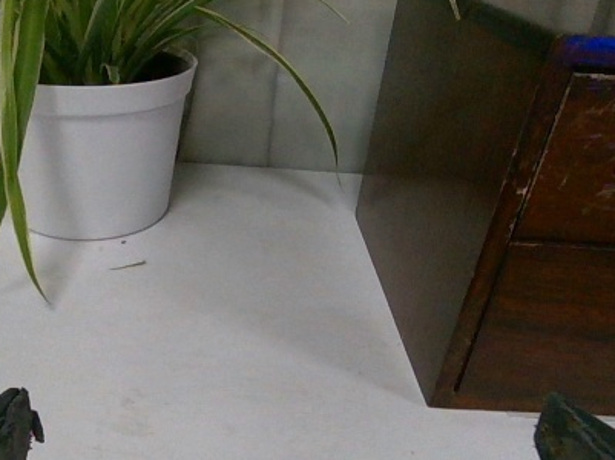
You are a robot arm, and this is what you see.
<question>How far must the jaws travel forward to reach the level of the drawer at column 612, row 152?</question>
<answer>The forward offset of the drawer at column 612, row 152 from the gripper's fingertips along the gripper's pointing direction is 190 mm.</answer>
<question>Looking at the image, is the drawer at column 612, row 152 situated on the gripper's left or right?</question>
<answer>Relative to the gripper, the drawer at column 612, row 152 is on the right.</answer>
